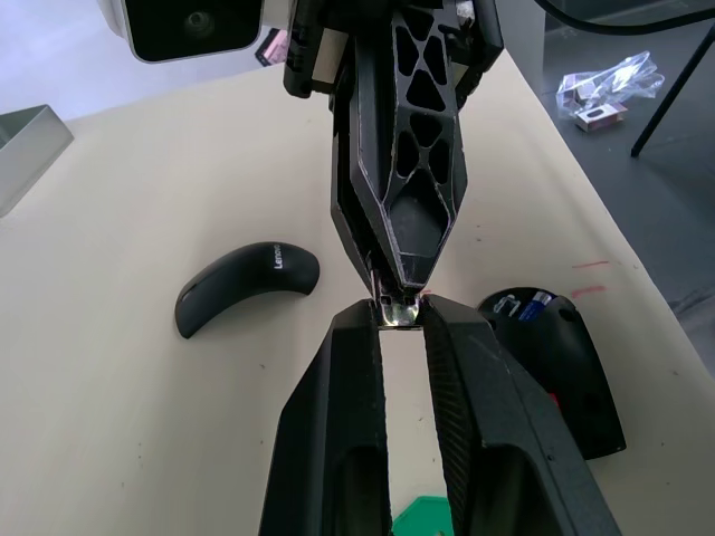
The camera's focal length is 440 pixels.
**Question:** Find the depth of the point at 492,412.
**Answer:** 6.3 cm

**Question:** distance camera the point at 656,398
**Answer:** 21.4 cm

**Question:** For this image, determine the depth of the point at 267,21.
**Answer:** 14.5 cm

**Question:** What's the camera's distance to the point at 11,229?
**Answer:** 49.9 cm

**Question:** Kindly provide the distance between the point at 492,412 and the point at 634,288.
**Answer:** 23.7 cm

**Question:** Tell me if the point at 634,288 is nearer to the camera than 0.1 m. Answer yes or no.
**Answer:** No

